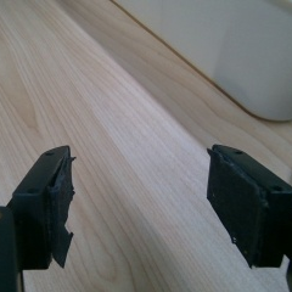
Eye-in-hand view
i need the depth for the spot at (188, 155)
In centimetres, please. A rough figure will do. 17 cm
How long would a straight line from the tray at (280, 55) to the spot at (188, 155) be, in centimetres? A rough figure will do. 7 cm
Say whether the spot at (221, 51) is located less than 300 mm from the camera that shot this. yes
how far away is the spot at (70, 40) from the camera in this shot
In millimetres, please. 218 mm
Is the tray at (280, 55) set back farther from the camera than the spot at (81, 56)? no
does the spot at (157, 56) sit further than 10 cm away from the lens yes
